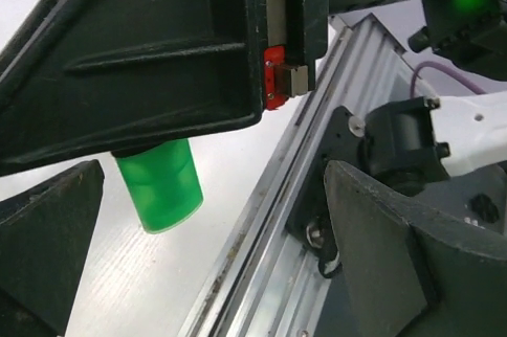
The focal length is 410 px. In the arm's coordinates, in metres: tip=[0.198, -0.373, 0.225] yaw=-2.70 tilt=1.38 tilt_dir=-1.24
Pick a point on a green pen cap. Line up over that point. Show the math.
Green pen cap: at (159, 175)
Going straight down, the gripper lands at: (74, 251)
Gap right in the image ≈ -0.021 m, ignoring height (the point only appears right of the landing spot because of the viewpoint)
Gap up in the image ≈ -0.007 m, ignoring height (the point only appears above the landing spot because of the viewpoint)
Image right, in the arm's axes = (cos(yaw), sin(yaw)) = (cos(-2.70), sin(-2.70)) = (-0.904, -0.427)
Image up, in the arm's axes = (-sin(yaw), cos(yaw)) = (0.427, -0.904)
Move = gap right * image right + gap up * image up = -0.021 * (-0.904, -0.427) + (-0.007) * (0.427, -0.904) = (0.016, 0.015) m
New position = tip + move = (0.198, -0.373) + (0.016, 0.015) = (0.214, -0.358) m
Distance to move = sqrt(0.016^2 + 0.015^2) = 0.022 m
Lined up before the move (within 0.02 m)? 0.022 >= 0.02, so no
